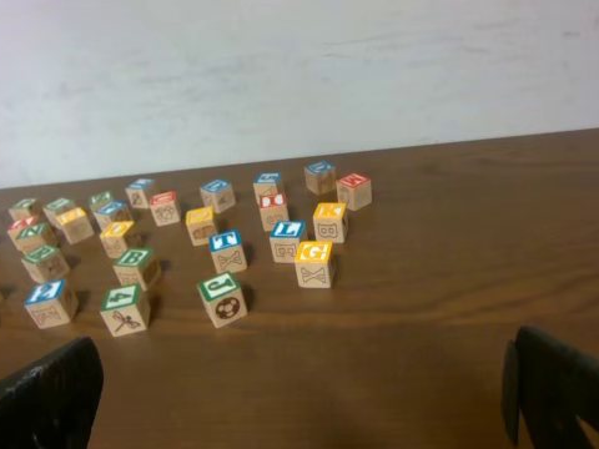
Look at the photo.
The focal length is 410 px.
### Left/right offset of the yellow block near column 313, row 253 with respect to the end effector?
Right: 0.013 m.

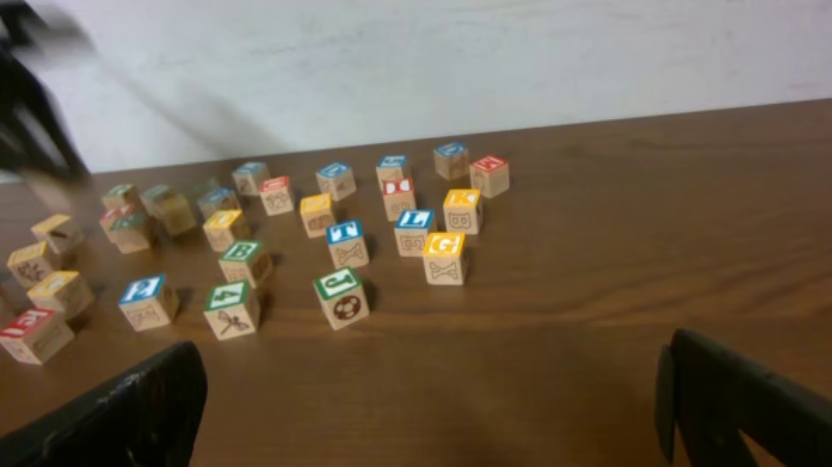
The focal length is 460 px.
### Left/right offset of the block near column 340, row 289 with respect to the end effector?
Left: 0.062 m.

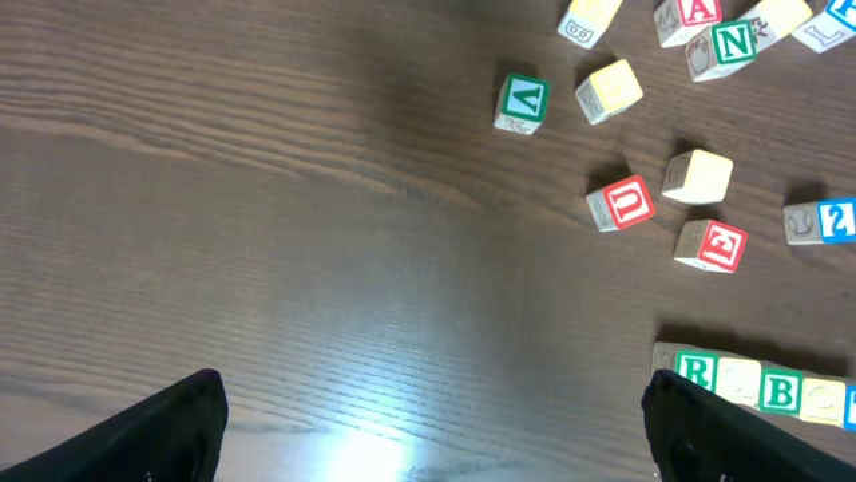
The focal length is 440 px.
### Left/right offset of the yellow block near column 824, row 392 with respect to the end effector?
Right: 0.272 m.

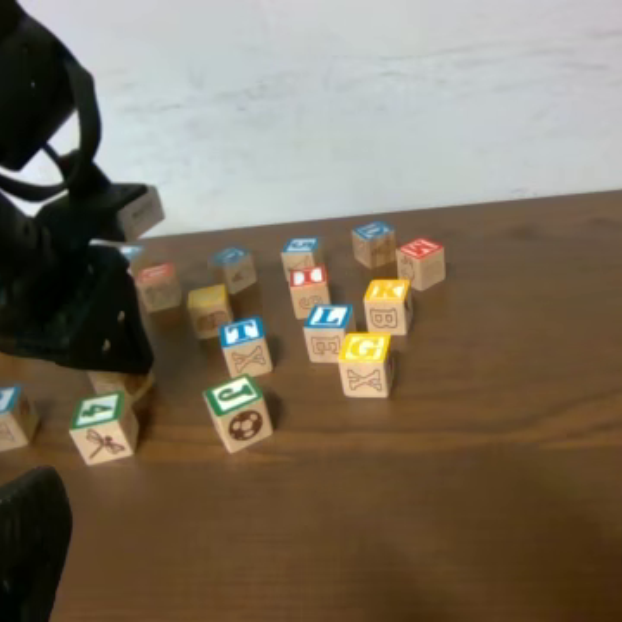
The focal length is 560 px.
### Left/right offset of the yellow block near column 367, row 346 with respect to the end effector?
Right: 0.015 m.

